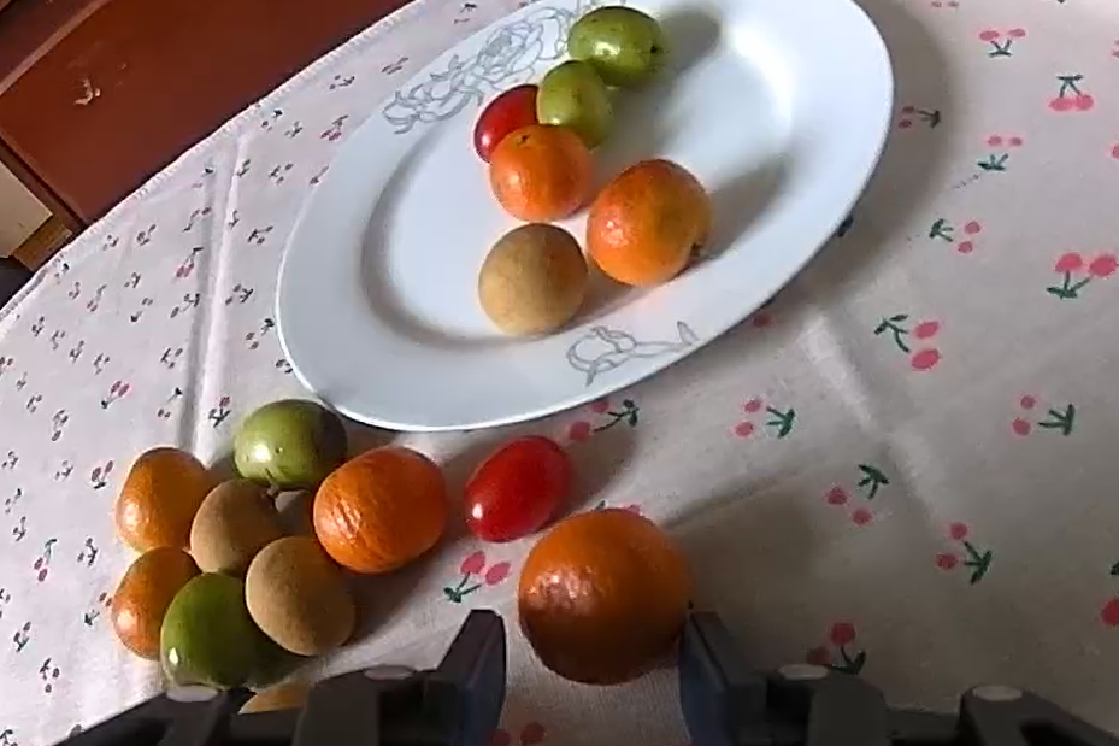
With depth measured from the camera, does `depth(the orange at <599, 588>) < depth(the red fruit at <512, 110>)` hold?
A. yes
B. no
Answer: A.
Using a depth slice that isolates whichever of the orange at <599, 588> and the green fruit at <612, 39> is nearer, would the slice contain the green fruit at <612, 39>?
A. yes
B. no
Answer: B.
